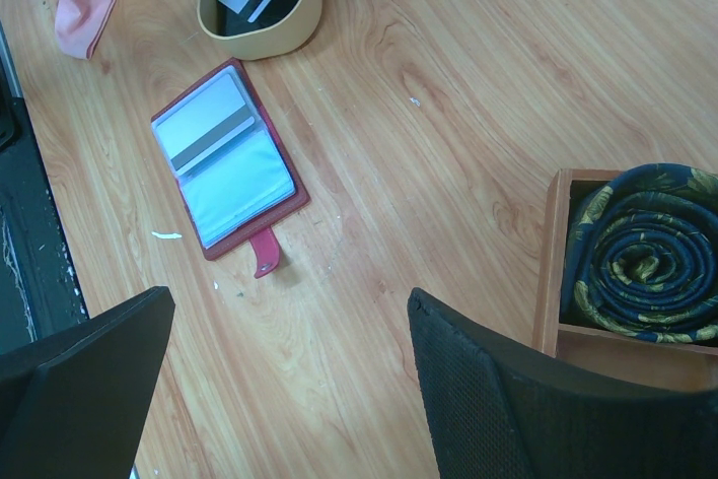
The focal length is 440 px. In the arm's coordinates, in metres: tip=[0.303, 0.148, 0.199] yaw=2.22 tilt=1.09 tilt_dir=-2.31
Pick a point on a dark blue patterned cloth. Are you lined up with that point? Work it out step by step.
Dark blue patterned cloth: pixel (651, 244)
Going straight down, the gripper lands at: (376, 315)
Offset right in the picture ≈ 0.157 m
Offset up in the picture ≈ 0.034 m
Picture right, in the arm's axes = (cos(yaw), sin(yaw)) = (cos(2.22), sin(2.22)) = (-0.605, 0.797)
Picture up, in the arm's axes = (-sin(yaw), cos(yaw)) = (-0.797, -0.605)
Move = offset right · picture right + offset up · picture up = 0.157 · (-0.605, 0.797) + 0.034 · (-0.797, -0.605) = (-0.122, 0.105) m
Target = tip + move = (0.303, 0.148) + (-0.122, 0.105) = (0.181, 0.253) m
Distance to move = √((-0.122)² + 0.105²) = 0.161 m
Lined up (within 0.02 m)? 0.161 ≥ 0.02, so no
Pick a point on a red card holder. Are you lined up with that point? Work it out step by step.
Red card holder: pixel (257, 232)
Going straight down, the gripper lands at: (376, 315)
Offset right in the picture ≈ -0.097 m
Offset up in the picture ≈ 0.067 m
Picture right, in the arm's axes = (cos(yaw), sin(yaw)) = (cos(2.22), sin(2.22)) = (-0.605, 0.797)
Picture up, in the arm's axes = (-sin(yaw), cos(yaw)) = (-0.797, -0.605)
Move = offset right · picture right + offset up · picture up = -0.097 · (-0.605, 0.797) + 0.067 · (-0.797, -0.605) = (0.005, -0.118) m
Target = tip + move = (0.303, 0.148) + (0.005, -0.118) = (0.308, 0.030) m
Distance to move = √(0.005² + (-0.118)²) = 0.118 m
Lined up (within 0.02 m)? 0.118 ≥ 0.02, so no
